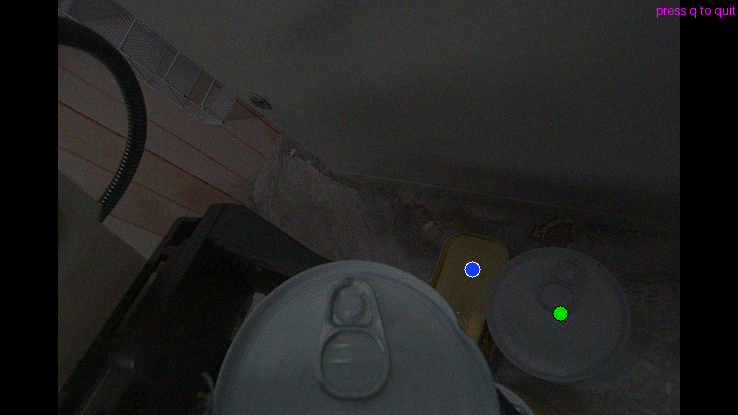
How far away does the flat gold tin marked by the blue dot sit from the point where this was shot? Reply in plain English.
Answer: 25.0 cm from the camera.
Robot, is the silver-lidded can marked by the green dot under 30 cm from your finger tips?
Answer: Yes
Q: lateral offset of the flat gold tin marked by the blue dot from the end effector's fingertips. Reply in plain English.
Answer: It comes to 10.1 cm to the right.
